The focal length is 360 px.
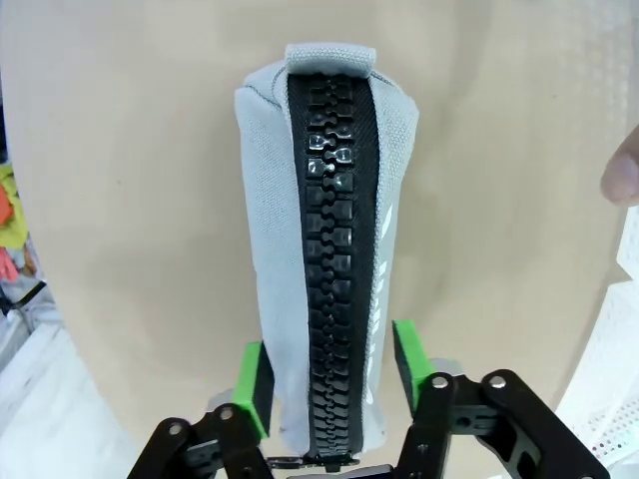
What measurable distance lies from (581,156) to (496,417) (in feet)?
0.648

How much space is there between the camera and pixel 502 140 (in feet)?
0.599

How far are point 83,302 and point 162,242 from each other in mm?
67

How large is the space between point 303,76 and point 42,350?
5.157 feet

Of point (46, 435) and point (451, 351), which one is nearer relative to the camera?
point (451, 351)

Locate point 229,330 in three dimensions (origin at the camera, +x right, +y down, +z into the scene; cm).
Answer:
(-4.8, 4.7, 19.9)

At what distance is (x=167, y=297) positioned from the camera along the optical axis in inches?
7.32

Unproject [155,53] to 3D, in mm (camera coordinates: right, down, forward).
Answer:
(-70, -86, 133)

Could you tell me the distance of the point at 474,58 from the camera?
6.36 inches

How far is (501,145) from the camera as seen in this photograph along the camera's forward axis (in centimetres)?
18.4

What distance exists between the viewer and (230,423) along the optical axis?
94 millimetres

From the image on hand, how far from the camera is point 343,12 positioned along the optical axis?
0.473 ft

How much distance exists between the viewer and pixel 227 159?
0.517 feet

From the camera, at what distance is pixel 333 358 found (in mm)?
121

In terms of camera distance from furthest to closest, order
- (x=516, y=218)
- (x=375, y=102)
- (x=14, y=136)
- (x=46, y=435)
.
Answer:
(x=46, y=435), (x=516, y=218), (x=14, y=136), (x=375, y=102)

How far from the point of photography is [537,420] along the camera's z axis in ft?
0.254

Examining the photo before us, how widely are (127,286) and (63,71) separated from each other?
0.391 ft

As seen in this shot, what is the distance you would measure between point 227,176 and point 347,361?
9.7 centimetres

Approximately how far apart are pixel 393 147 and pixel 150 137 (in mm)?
110

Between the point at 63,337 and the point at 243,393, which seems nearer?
the point at 243,393

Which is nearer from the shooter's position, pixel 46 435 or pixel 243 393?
pixel 243 393

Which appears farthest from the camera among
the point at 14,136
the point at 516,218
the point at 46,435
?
the point at 46,435

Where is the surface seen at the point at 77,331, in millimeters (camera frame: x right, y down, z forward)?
(-144, 52, 185)
